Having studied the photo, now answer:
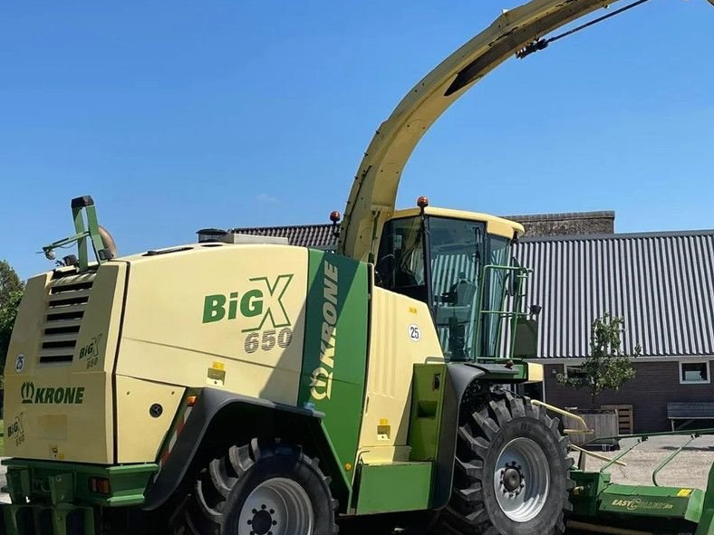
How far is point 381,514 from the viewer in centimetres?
937

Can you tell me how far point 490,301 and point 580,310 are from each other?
2083 centimetres

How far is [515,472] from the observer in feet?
30.4

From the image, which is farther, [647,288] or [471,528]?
[647,288]

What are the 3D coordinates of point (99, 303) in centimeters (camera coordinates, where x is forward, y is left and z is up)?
(704, 187, -26)

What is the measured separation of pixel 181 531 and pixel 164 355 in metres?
1.29

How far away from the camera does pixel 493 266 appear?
992 cm

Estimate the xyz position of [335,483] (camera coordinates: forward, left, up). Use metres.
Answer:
(7.94, 0.18, -1.79)

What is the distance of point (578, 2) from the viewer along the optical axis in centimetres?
862

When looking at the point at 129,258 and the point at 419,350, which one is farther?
the point at 419,350

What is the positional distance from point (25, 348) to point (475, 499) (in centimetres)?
409

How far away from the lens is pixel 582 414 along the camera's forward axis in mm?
24051

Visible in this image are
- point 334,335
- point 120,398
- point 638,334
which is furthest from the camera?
point 638,334

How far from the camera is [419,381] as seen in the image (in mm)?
8915

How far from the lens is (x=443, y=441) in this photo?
28.6 ft

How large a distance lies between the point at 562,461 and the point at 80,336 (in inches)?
194

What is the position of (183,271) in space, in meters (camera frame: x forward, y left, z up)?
(7.28, 1.31, -0.03)

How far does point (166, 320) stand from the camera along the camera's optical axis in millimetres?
7104

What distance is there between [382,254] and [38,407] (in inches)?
145

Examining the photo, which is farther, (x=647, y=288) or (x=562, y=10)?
(x=647, y=288)

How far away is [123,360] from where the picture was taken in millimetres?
6871

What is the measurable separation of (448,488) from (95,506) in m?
3.13

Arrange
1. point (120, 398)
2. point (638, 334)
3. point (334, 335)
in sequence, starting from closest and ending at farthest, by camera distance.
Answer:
point (120, 398)
point (334, 335)
point (638, 334)
